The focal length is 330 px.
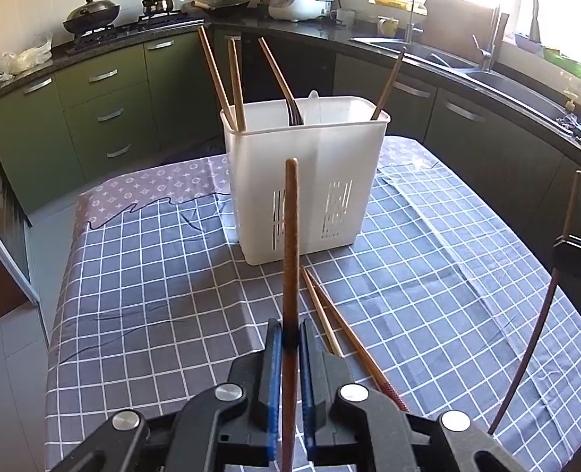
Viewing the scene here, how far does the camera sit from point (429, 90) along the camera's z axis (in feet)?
2.722

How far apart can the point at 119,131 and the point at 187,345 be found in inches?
64.22

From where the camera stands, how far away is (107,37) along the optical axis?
4.253ft

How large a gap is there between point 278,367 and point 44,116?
171.5 centimetres

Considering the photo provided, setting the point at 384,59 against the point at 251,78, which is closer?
the point at 384,59

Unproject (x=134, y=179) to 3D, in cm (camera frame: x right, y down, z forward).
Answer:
(-24.7, -9.1, 47.1)

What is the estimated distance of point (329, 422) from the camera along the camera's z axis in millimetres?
72

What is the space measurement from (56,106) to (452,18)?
6.071 ft

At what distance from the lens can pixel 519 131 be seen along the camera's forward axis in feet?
2.175

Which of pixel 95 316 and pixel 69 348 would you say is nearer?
pixel 69 348

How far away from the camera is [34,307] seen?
1064 millimetres

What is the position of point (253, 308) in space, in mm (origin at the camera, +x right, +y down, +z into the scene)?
(-36, 70, 311)

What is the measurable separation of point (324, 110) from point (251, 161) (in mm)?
104

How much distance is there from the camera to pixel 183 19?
1.481m

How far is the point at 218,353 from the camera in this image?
275 mm

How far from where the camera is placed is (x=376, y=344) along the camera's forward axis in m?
0.286

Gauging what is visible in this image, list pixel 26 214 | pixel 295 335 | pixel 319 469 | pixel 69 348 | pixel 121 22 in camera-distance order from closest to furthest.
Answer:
pixel 295 335, pixel 319 469, pixel 69 348, pixel 26 214, pixel 121 22
